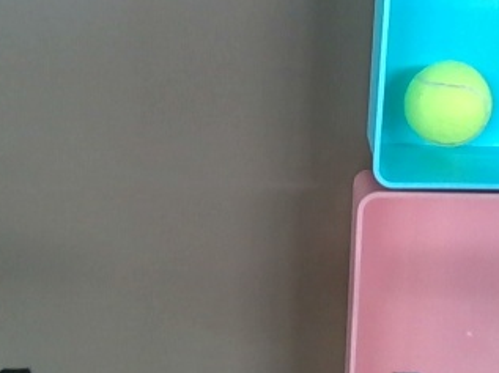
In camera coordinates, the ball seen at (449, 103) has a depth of 463 millimetres.
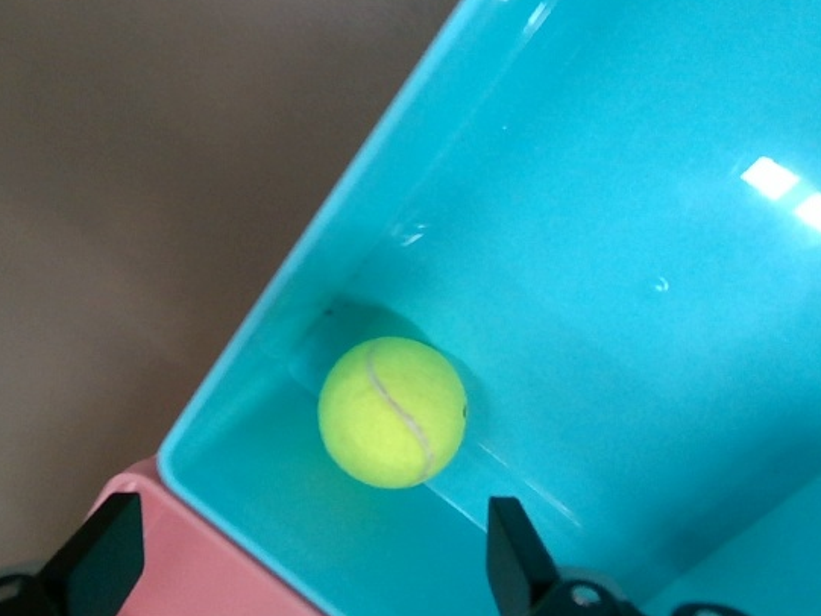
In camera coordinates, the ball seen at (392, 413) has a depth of 250 millimetres.
